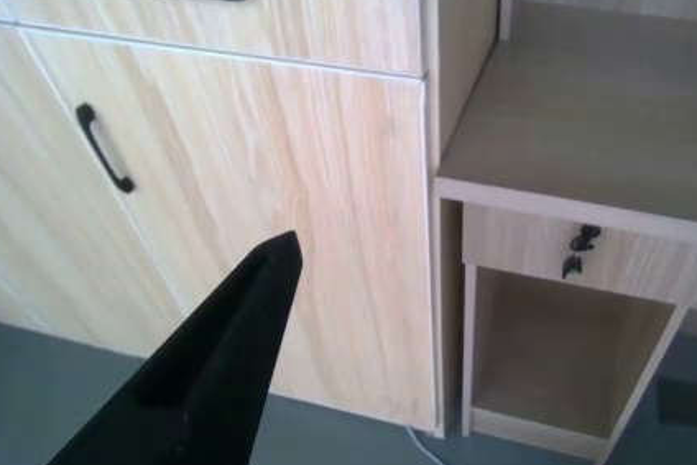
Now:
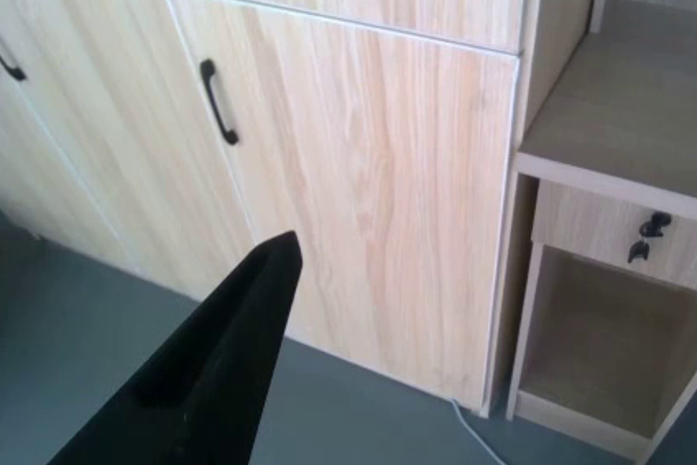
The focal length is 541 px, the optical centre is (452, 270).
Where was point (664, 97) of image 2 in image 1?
[581, 103]
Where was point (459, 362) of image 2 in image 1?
[406, 388]
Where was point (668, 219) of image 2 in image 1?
[597, 231]
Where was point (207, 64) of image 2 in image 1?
[85, 109]
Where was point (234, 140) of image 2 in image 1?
[129, 187]
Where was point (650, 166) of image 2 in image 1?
[573, 179]
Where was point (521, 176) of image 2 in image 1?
[444, 201]
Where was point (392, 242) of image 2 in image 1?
[318, 277]
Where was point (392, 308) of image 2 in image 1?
[328, 342]
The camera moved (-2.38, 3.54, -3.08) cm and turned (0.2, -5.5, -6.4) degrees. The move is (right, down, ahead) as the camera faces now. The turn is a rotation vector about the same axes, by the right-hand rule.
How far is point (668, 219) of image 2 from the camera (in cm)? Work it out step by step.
Match in image 1: (597, 231)
Lens distortion: small
With the camera's turn undone = (597, 231) rotated by (-0.2, 5.5, 6.4) degrees = (658, 252)
Shift in y = 252 - 219 = 33 px
Pixels from centre = 252 - 270 = -18 px
Depth = (focal length * move down - pixels from centre * move ahead) / shift = (541 * 3.54 - (-18) * (-3.08)) / 33 = (1915.14 - 55.44) / 33 = 1859.7 / 33 = 56.4 cm
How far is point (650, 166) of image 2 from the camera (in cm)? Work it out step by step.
Match in image 1: (573, 179)
Lens distortion: small
With the camera's turn undone = (573, 179) rotated by (-0.2, 5.5, 6.4) degrees = (638, 196)
Shift in y = 196 - 166 = 30 px
Pixels from centre = 196 - 270 = -74 px
Depth = (focal length * move down - pixels from centre * move ahead) / shift = (541 * 3.54 - (-74) * (-3.08)) / 30 = (1915.14 - 227.92) / 30 = 1687.22 / 30 = 56.2 cm
